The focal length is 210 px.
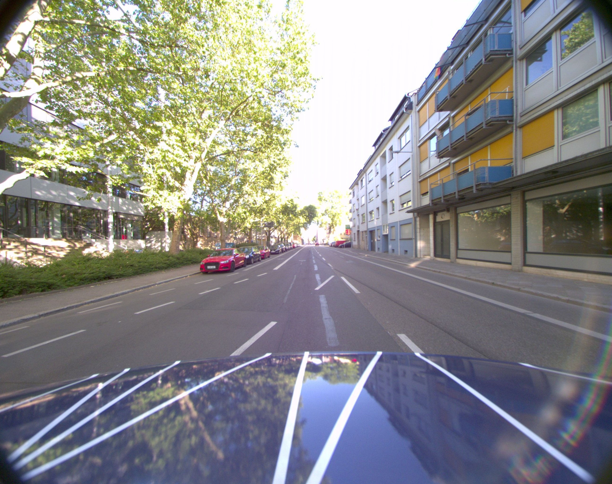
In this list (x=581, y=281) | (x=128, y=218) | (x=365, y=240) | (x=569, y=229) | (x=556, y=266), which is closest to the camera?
(x=581, y=281)

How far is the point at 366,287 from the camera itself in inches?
307

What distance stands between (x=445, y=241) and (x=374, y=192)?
1651 centimetres

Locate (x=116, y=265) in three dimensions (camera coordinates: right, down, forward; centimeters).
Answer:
(-934, 105, 1054)

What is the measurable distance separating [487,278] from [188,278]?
14.0 metres

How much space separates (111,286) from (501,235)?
66.6 ft

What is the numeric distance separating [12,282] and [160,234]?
114 feet

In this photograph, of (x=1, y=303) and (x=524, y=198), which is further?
(x=524, y=198)

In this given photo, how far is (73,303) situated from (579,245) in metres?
24.2

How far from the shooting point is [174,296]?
756 centimetres

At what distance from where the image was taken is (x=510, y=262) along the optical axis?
9444 millimetres

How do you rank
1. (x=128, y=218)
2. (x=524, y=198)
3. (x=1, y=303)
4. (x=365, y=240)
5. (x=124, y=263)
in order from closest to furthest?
1. (x=1, y=303)
2. (x=524, y=198)
3. (x=124, y=263)
4. (x=128, y=218)
5. (x=365, y=240)

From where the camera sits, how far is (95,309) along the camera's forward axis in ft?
20.6

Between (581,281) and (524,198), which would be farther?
(524,198)

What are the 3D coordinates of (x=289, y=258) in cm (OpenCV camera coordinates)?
(-188, 150, 2289)

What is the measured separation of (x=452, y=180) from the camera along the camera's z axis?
1300 centimetres

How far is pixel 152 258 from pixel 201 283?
571cm

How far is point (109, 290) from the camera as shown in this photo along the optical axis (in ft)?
27.5

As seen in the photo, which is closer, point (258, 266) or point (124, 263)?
point (124, 263)

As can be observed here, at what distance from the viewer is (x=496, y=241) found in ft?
41.9

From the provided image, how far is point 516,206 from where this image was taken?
8998mm

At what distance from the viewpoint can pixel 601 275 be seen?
21.3 ft

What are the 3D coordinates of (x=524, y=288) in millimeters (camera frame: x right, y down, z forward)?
(7015, 1418, 6940)
